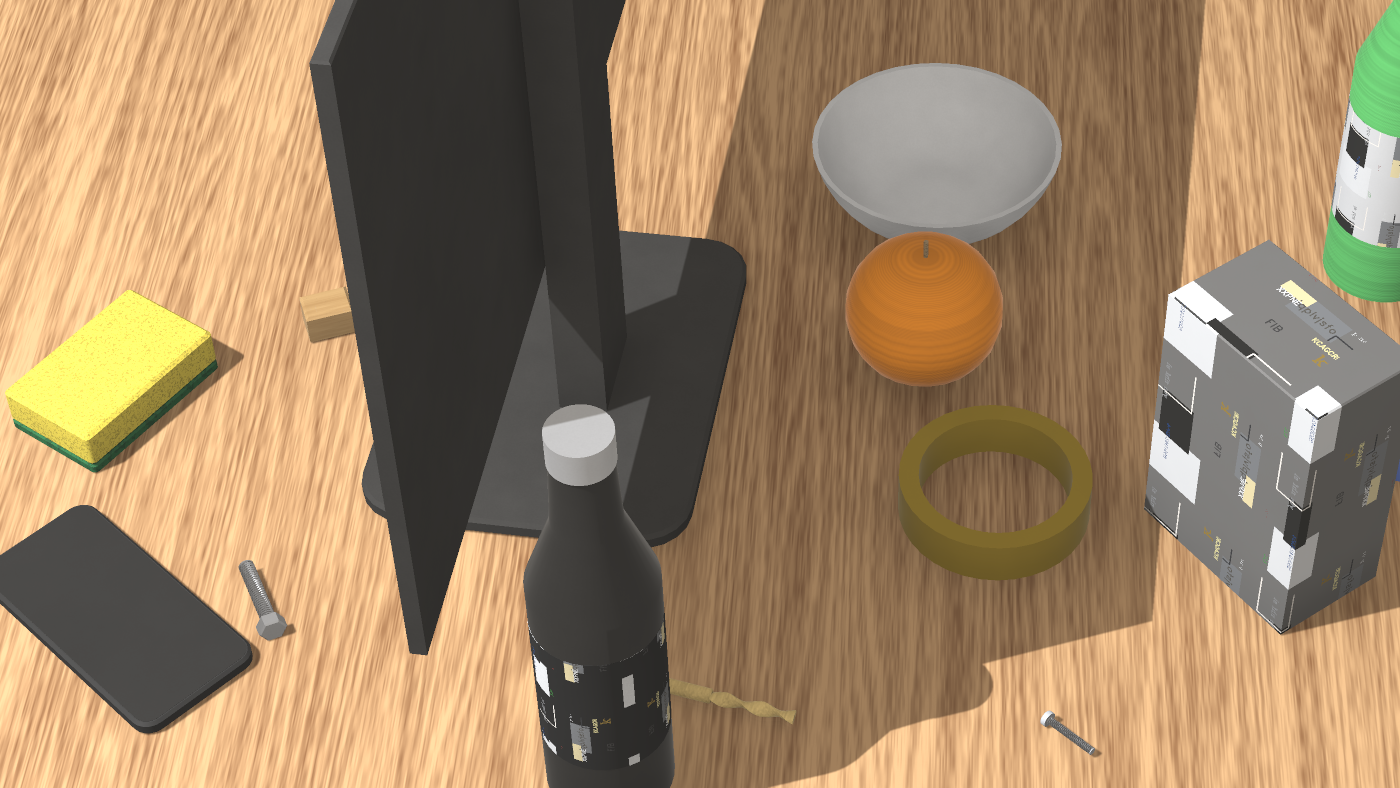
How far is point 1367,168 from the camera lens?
1.489m

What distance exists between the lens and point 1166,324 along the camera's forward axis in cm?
135.6

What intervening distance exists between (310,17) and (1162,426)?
62.3cm

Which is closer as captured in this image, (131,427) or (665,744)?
(665,744)

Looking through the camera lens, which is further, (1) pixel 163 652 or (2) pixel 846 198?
(2) pixel 846 198

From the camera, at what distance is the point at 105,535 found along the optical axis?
1.453m

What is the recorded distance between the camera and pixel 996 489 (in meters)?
1.464

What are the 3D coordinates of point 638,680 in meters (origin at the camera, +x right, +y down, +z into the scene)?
(-0.027, 0.125, 1.265)

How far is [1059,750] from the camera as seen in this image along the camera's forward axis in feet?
4.431

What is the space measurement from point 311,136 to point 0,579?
35.8 centimetres

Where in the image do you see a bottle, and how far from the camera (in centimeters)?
(596, 620), 122.9 centimeters

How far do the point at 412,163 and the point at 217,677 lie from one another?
0.346m

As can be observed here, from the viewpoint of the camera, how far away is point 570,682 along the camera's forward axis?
4.134ft

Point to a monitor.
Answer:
(460, 260)

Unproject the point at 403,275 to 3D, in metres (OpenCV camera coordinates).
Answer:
(-0.118, -0.047, 1.159)

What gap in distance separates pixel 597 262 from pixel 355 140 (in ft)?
1.211

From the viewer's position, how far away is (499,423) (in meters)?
1.494

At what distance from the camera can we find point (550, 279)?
1434mm

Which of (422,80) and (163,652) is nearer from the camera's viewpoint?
(422,80)
